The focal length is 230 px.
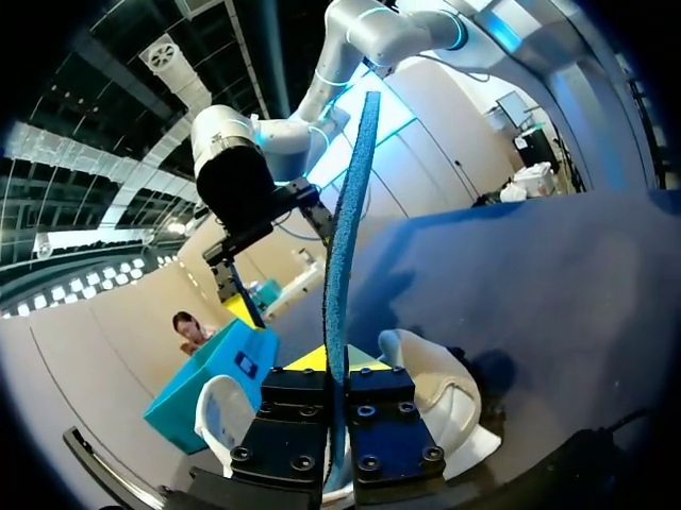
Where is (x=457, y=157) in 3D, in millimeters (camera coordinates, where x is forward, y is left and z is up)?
(2037, -1300, 1126)

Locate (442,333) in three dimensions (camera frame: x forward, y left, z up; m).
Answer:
(0.246, -0.127, -0.090)

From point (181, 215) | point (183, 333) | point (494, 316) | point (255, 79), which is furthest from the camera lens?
point (181, 215)

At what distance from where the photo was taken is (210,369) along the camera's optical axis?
0.956 ft

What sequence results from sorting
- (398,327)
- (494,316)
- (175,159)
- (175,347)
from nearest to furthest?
1. (494,316)
2. (398,327)
3. (175,347)
4. (175,159)

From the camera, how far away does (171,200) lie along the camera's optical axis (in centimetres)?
532.6

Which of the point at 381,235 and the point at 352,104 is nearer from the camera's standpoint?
the point at 381,235

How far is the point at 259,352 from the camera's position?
0.487 meters

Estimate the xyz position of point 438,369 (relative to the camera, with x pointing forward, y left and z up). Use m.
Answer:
(0.099, -0.052, -0.057)

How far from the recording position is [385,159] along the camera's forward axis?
204.1 centimetres

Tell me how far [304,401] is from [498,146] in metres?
3.086

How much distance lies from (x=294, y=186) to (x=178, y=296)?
263.0 centimetres

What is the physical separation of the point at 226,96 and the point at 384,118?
4.883 meters

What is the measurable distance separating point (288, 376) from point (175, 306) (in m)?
2.652

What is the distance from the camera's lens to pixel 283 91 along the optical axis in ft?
15.248

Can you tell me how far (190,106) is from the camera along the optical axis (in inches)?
126.25

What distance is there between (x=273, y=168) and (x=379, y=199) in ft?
6.234

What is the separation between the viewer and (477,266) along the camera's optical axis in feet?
0.986

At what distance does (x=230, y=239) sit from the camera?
0.205 m

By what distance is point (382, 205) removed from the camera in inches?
84.12

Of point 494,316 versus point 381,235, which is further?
point 381,235

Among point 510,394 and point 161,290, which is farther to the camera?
point 161,290

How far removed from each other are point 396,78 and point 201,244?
9.606 feet
